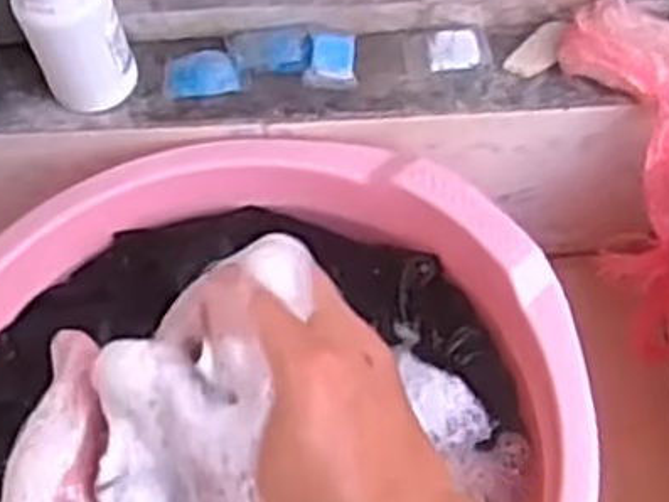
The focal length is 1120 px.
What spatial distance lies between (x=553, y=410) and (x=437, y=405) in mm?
75

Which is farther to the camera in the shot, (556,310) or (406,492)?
(556,310)

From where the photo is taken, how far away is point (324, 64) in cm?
74.0

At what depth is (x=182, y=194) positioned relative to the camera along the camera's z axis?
2.475 feet

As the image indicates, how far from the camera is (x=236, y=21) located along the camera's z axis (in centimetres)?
75.7

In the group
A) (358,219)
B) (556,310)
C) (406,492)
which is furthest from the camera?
(358,219)

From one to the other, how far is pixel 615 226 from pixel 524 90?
5.86 inches

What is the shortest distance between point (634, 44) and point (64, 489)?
1.562 ft

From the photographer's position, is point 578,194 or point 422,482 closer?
point 422,482

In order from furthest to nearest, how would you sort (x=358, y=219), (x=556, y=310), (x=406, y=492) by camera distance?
(x=358, y=219) > (x=556, y=310) > (x=406, y=492)

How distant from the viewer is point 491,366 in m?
0.694

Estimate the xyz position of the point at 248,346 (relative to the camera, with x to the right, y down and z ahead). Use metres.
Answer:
(-0.026, 0.030, 0.358)

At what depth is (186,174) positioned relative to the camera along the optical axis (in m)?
0.751

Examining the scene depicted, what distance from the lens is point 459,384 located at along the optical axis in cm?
68.6

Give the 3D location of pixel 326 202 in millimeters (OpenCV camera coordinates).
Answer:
(-5, -32, 738)

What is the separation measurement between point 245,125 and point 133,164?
0.254ft

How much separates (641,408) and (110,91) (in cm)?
44.5

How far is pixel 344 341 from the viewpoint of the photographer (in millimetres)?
364

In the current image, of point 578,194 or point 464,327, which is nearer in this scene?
point 464,327

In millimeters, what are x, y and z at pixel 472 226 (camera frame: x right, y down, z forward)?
(84, -15, 675)

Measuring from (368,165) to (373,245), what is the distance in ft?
0.176

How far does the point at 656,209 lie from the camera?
2.352ft

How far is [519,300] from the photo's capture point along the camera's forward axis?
2.165ft
